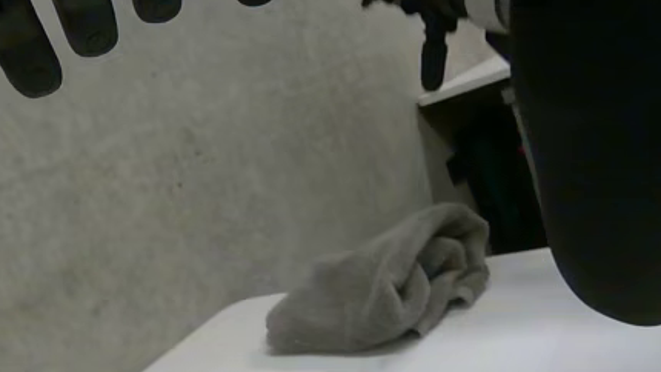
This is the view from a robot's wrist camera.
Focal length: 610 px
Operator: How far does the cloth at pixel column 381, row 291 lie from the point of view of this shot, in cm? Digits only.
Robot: 55.4
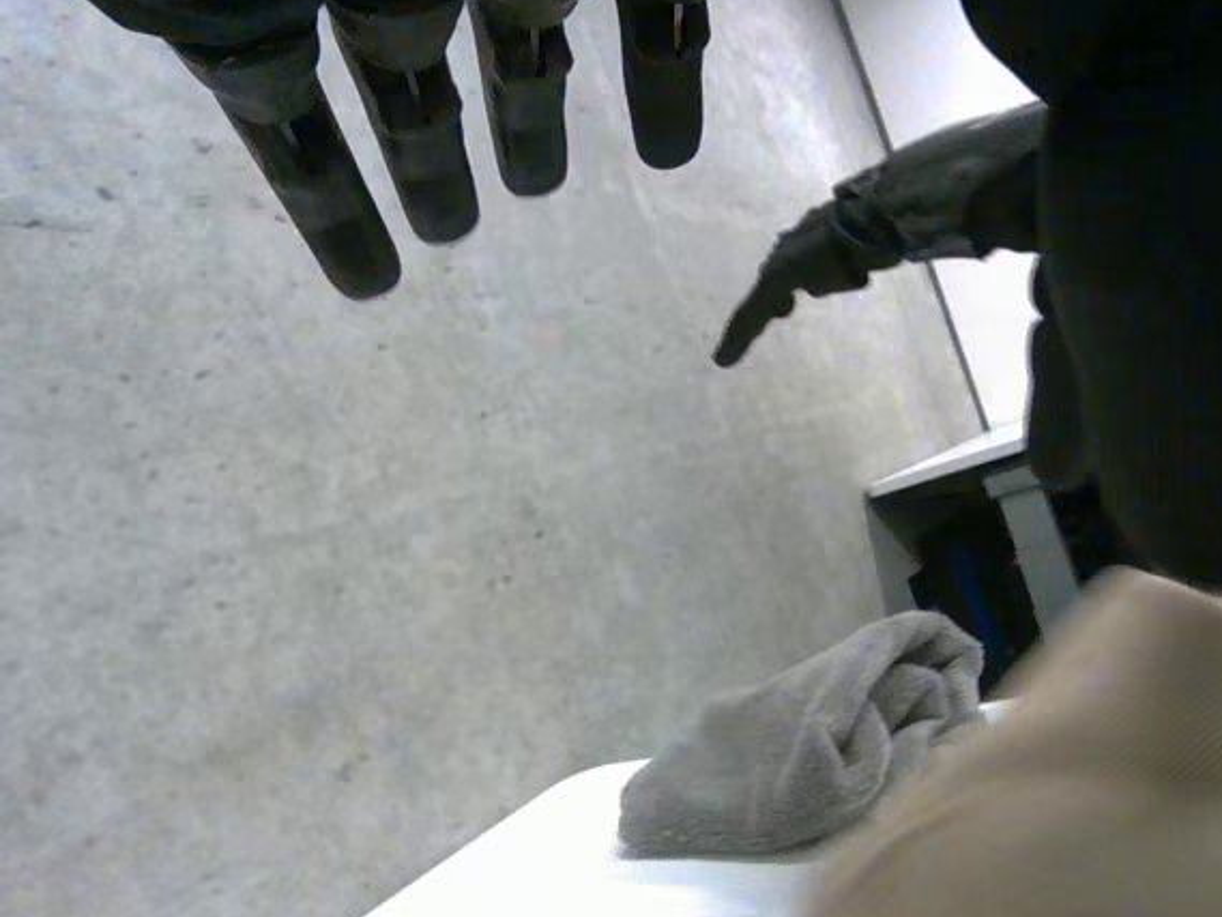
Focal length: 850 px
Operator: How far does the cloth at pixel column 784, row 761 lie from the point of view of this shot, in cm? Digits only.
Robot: 47.3
